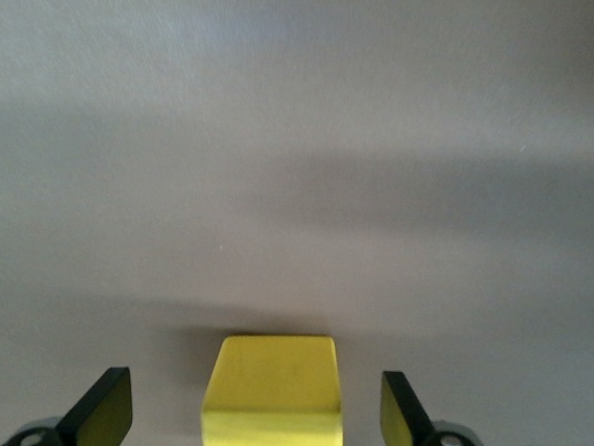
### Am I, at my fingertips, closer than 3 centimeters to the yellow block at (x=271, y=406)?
Yes

